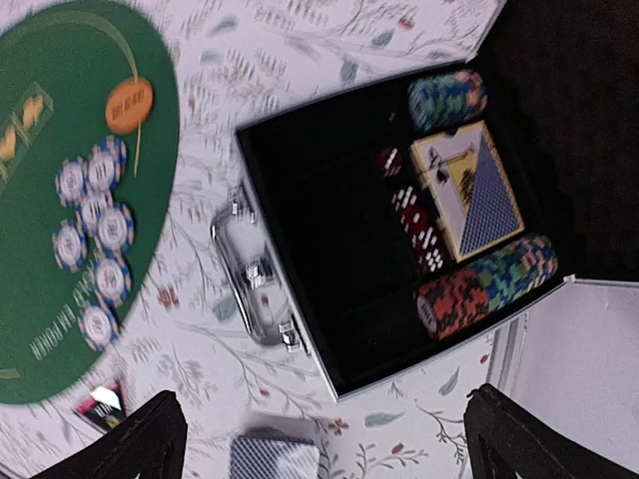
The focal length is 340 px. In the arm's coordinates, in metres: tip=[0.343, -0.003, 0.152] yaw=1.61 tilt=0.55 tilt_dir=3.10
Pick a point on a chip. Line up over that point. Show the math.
Chip: at (70, 239)
Spot straight below the gripper: (316, 341)
Offset right in the image ≈ -0.210 m
Offset up in the image ≈ 0.071 m
Image right, in the arm's axes = (cos(yaw), sin(yaw)) = (cos(1.61), sin(1.61)) = (-0.039, 0.999)
Image up, in the arm's axes = (-sin(yaw), cos(yaw)) = (-0.999, -0.039)
Move = offset right · image right + offset up · image up = -0.210 · (-0.039, 0.999) + 0.071 · (-0.999, -0.039) = (-0.063, -0.213) m
New position = tip + move = (0.343, -0.003) + (-0.063, -0.213) = (0.280, -0.216) m
Distance to move = √((-0.063)² + (-0.213)²) = 0.222 m
Already lined up (within 0.02 m)? 0.222 ≥ 0.02, so no
